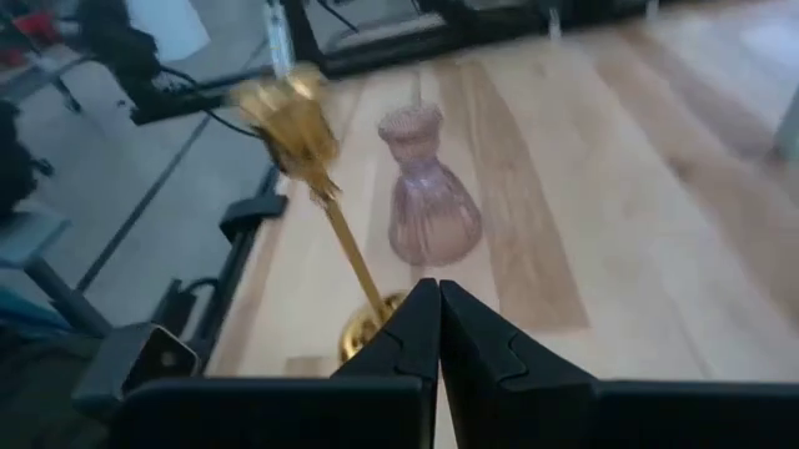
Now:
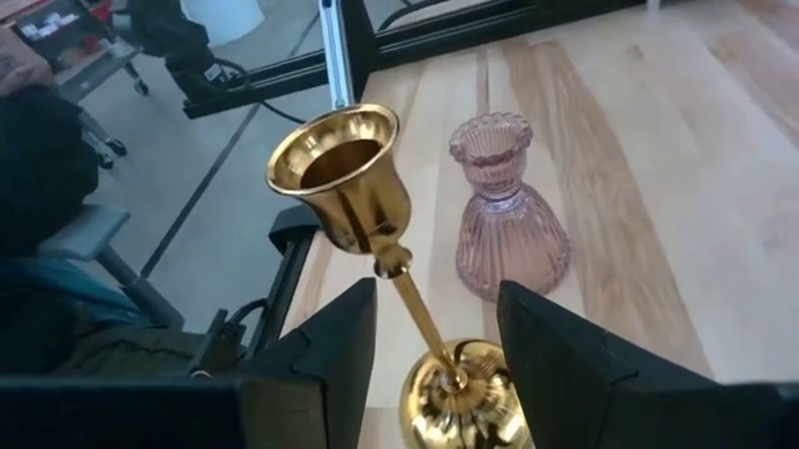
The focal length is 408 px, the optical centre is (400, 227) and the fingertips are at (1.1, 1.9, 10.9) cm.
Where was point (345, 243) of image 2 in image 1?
[285, 163]
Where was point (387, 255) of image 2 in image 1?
[319, 185]
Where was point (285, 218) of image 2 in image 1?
[235, 209]
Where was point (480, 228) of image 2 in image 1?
[405, 203]
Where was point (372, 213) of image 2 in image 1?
[303, 143]
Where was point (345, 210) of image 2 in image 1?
[284, 135]
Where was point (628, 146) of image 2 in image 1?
[531, 142]
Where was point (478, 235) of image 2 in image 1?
[404, 209]
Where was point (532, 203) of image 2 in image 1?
[448, 181]
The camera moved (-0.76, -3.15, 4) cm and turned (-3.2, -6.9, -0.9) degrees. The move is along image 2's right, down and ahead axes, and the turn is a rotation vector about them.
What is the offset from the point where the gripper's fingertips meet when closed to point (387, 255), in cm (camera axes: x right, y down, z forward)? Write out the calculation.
In image 1: (319, 185)
Lens distortion: small
Without the rotation = (319, 185) rotated by (3.2, 6.9, 0.9) degrees = (370, 162)
Shift in y = 162 - 255 = -93 px
Pixels from centre = 162 - 227 = -65 px
Depth = (focal length * move down - pixels from centre * move ahead) / shift = (408 * (-3.15) - (-65) * 4) / (-93) = (-1285.2 - (-260)) / (-93) = -1025.2 / (-93) = 11.0 cm
Right of the camera = (x - centre x) * depth / focal length = (387 - 400) * 11.0 / 408 = -0.4 cm
Down from the camera = (y - centre y) * depth / focal length = (255 - 227) * 11.0 / 408 = 0.8 cm
From the fingertips = (right, down, depth) - fingertips = (-0.4, 0.8, 11.0) - (1.1, 1.9, 10.9) = (-1.5, -1.1, 0.1) cm
Between the fingers? maybe
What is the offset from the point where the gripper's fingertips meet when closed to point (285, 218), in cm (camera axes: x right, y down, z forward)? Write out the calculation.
In image 1: (235, 209)
Lens distortion: small
Without the rotation = (235, 209) rotated by (3.2, 6.9, 0.9) degrees = (290, 185)
Shift in y = 185 - 218 = -33 px
Pixels from centre = 185 - 227 = -42 px
Depth = (focal length * move down - pixels from centre * move ahead) / shift = (408 * (-3.15) - (-42) * 4) / (-33) = (-1285.2 - (-168)) / (-33) = -1117.2 / (-33) = 33.9 cm
Right of the camera = (x - centre x) * depth / focal length = (285 - 400) * 33.9 / 408 = -9.6 cm
Down from the camera = (y - centre y) * depth / focal length = (218 - 227) * 33.9 / 408 = -0.7 cm
From the fingertips = (right, down, depth) - fingertips = (-9.6, -0.7, 33.9) - (1.1, 1.9, 10.9) = (-10.7, -2.6, 23.0) cm
Between the fingers? no
